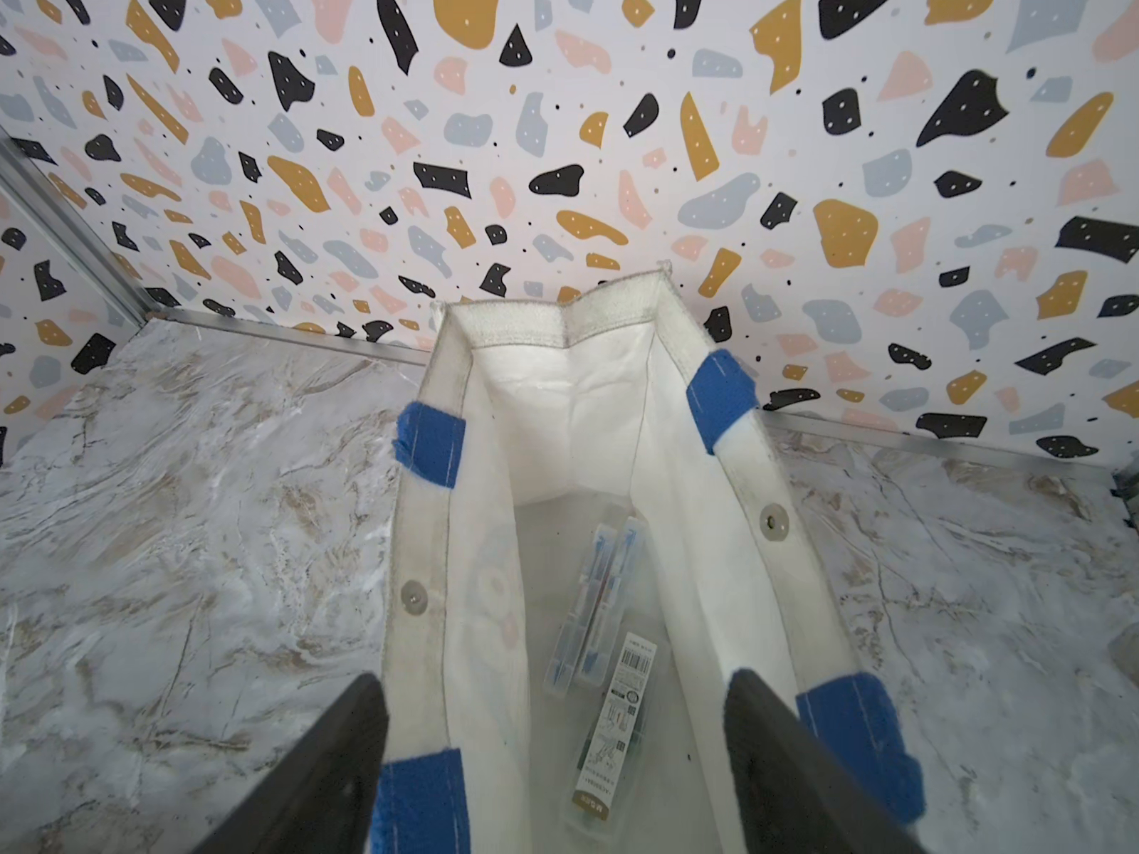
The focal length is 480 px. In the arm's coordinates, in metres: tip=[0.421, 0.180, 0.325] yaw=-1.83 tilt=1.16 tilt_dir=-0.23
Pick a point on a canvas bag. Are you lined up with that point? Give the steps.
Canvas bag: at (592, 393)
Going straight down, the gripper lands at: (586, 806)
Offset right in the image ≈ 0.015 m
Offset up in the image ≈ 0.207 m
Image right, in the arm's axes = (cos(yaw), sin(yaw)) = (cos(-1.83), sin(-1.83)) = (-0.256, -0.967)
Image up, in the arm's axes = (-sin(yaw), cos(yaw)) = (0.967, -0.256)
Move = offset right × image right + offset up × image up = 0.015 × (-0.256, -0.967) + 0.207 × (0.967, -0.256) = (0.196, -0.067) m
Goal = tip + move = (0.421, 0.180) + (0.196, -0.067) = (0.617, 0.113) m
Distance to move = √(0.196² + (-0.067)²) = 0.207 m
Lined up (within 0.02 m)? 0.207 ≥ 0.02, so no
